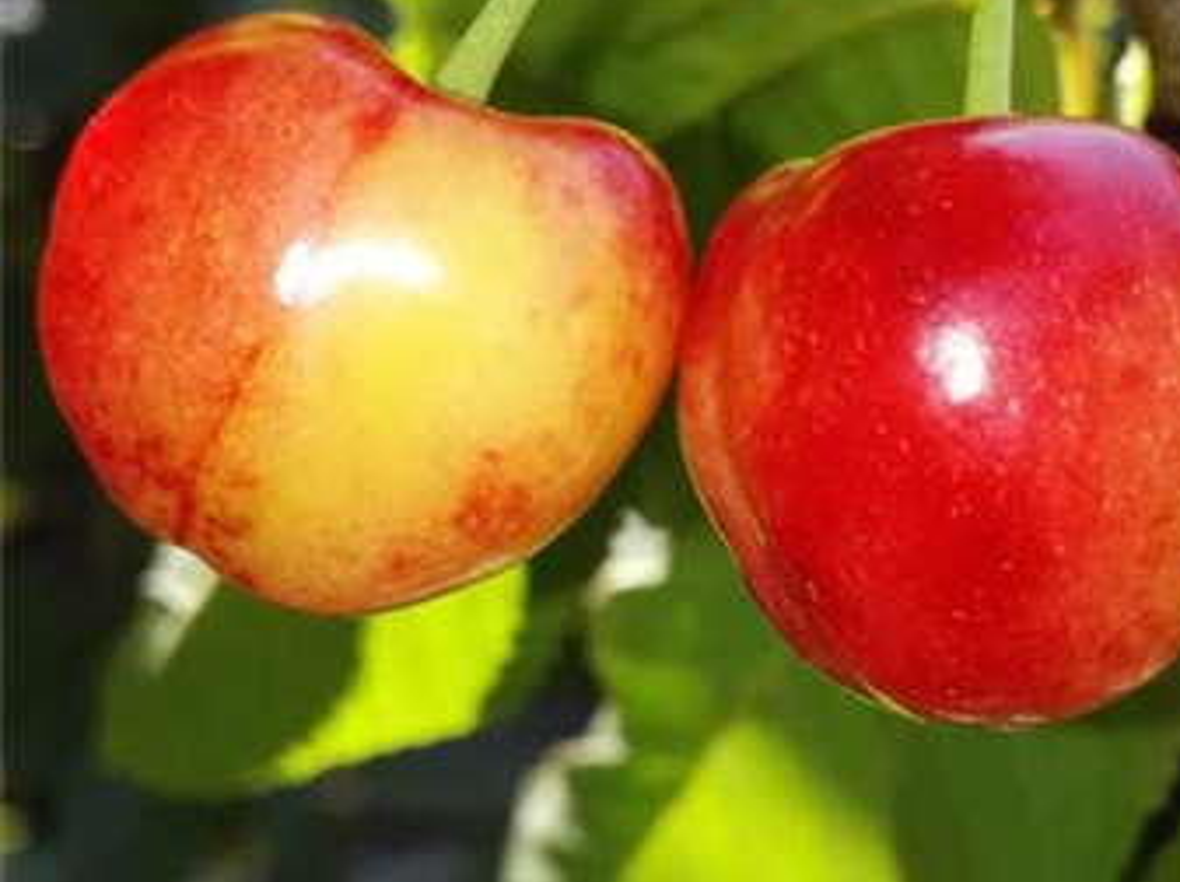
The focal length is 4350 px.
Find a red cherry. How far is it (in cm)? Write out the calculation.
Location: (351, 316)
Edge pixels: (50, 246), (660, 386)
Span in pixels = sqrt((660 - 50)^2 + (386 - 246)^2) = 626 px
Real span ≈ 2.2 cm
Distance = focal length * real span / span in pixels = 4350 * 2.2 / 626 = 15.3 cm
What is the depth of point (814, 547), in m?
0.150
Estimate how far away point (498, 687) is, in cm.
22.3
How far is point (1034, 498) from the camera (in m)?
0.147
